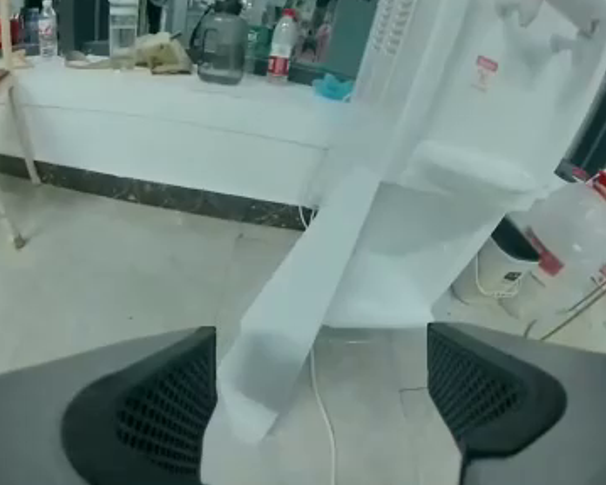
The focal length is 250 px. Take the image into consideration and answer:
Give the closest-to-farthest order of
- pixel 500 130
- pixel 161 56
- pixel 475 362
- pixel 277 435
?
1. pixel 475 362
2. pixel 500 130
3. pixel 277 435
4. pixel 161 56

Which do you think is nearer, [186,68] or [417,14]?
[417,14]

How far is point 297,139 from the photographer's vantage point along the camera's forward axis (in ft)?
1.983

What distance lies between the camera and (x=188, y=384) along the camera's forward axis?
7.8 cm

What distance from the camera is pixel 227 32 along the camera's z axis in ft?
1.616

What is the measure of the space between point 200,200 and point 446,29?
72.7cm

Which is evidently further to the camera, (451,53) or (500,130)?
(500,130)

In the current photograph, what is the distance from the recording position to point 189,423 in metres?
0.078

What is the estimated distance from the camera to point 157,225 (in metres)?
0.713

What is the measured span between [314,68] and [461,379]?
3.017 ft

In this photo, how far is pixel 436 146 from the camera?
29.2cm

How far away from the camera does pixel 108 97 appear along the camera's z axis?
1.738 ft

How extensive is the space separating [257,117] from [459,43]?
0.474 meters

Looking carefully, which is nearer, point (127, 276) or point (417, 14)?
point (417, 14)

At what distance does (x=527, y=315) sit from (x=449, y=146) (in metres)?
0.764

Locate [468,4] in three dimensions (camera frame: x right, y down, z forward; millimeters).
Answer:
(165, -235, 161)

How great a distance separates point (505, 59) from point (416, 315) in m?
0.560

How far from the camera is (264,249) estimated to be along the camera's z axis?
737mm

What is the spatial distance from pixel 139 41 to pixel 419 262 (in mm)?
996

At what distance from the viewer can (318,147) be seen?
2.032ft

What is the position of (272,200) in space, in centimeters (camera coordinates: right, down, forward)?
(-8.8, -12.1, 73.3)

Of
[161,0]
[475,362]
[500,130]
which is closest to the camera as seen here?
[475,362]

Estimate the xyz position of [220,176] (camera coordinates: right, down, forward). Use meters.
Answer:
(-0.232, -0.179, 0.684)
